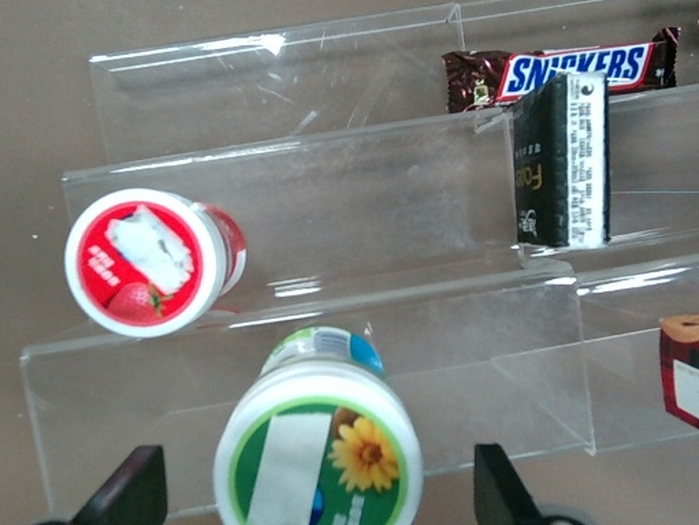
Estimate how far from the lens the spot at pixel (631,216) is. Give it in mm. 347
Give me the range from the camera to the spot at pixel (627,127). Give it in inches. 13.3
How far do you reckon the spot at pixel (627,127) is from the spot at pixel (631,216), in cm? 5.8
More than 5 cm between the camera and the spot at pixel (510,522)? Yep
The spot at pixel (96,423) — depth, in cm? 21.5
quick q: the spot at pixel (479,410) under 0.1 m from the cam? Nope
